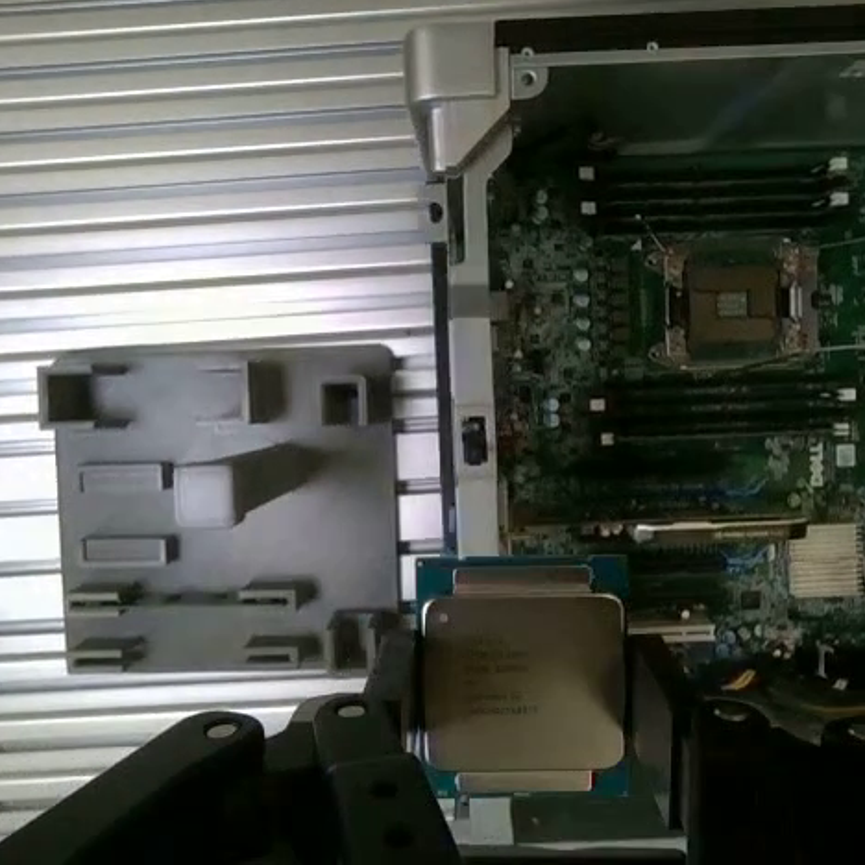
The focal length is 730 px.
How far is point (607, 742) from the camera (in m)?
0.136
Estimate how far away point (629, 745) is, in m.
0.138
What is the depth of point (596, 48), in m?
0.288
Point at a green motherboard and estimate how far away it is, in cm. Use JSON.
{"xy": [734, 333], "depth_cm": 43.8}
